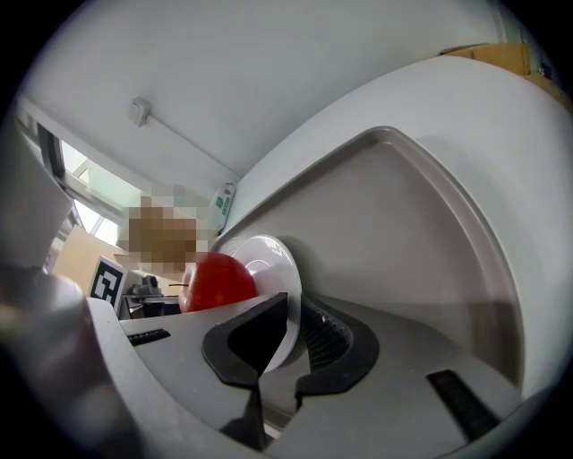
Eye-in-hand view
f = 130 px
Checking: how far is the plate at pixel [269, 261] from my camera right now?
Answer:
14.7 cm.
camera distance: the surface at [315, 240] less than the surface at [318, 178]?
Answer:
Yes.
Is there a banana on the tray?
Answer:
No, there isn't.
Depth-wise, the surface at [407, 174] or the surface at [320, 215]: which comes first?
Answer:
The surface at [407, 174].
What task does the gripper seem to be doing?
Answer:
Gripping a plate's edge
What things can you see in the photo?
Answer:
There is a gripper, a round red object, a white plate, a large grey tray, a white table and a cardboard box.
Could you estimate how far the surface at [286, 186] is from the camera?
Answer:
17.1 cm.
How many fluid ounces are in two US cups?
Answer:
Two US cups hold 16 US fluid ounces.
